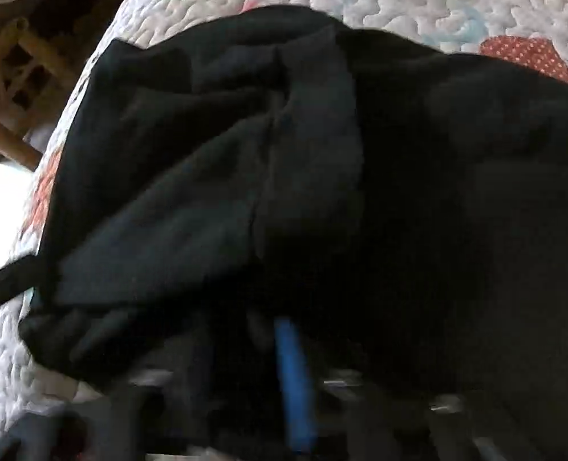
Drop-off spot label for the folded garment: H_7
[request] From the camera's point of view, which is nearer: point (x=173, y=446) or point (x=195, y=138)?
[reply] Point (x=173, y=446), by the look of it.
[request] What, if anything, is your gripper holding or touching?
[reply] Unclear; dark cloth is right by it
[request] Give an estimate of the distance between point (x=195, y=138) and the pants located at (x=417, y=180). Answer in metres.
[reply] About 0.095 m, straight-line.
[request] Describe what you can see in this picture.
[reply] A piece of black fabric clothing, partly folded over, lies on a pale quilted cover with some red patterned patches, with blurry dark gripper parts and a blue strip along the bottom edge.
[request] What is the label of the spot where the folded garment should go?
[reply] H_7
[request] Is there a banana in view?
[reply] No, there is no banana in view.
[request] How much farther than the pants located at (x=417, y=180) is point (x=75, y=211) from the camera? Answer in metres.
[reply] Around 0.032 m deeper.
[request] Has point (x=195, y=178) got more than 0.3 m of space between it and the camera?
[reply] No
